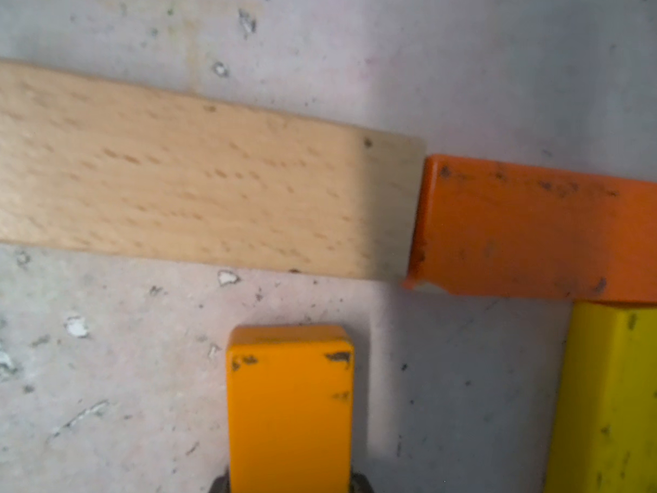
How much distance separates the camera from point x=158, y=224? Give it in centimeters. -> 7.1cm
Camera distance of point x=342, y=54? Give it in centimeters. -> 9.4cm
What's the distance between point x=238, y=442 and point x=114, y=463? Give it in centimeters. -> 3.6cm
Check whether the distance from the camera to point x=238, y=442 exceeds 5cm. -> yes
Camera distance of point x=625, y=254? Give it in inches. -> 4.2in
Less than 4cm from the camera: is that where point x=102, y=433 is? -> no
